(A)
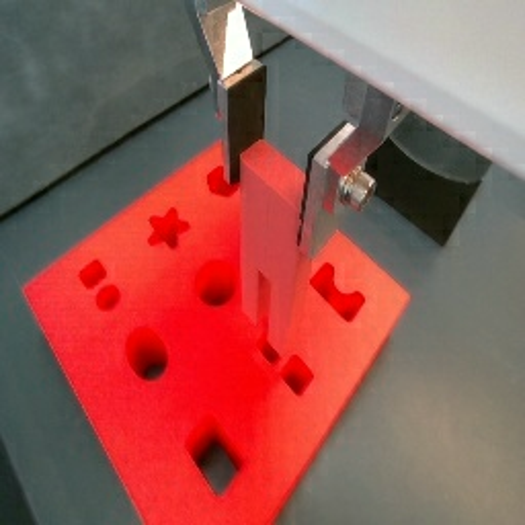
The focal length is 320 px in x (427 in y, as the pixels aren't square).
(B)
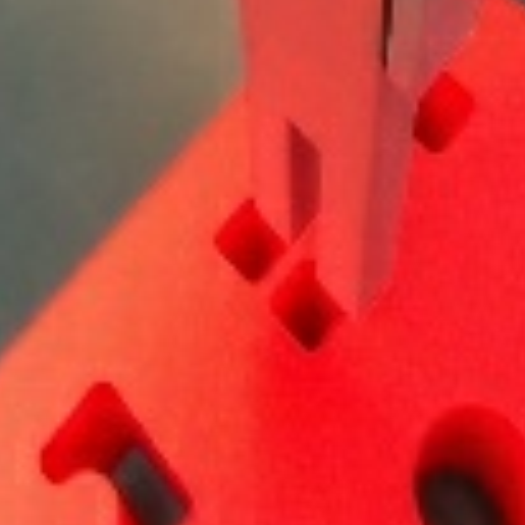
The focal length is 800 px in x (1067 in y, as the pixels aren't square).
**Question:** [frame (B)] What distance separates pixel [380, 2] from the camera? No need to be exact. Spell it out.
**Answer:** thirteen centimetres

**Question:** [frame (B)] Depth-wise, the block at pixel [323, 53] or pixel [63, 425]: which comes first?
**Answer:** the block at pixel [323, 53]

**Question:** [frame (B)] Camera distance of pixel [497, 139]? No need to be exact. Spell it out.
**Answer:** twenty-six centimetres

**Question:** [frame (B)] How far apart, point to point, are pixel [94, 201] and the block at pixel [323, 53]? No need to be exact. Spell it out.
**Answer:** nineteen centimetres

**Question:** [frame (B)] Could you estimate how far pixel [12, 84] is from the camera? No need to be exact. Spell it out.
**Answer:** thirty-four centimetres

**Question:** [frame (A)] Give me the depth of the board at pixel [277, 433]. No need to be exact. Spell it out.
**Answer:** twenty-one centimetres

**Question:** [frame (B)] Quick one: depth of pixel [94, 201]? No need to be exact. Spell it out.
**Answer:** thirty-two centimetres

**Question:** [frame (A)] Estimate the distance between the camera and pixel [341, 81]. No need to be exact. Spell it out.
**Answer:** fifty-two centimetres

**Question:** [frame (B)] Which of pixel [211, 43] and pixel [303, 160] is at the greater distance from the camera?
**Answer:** pixel [211, 43]

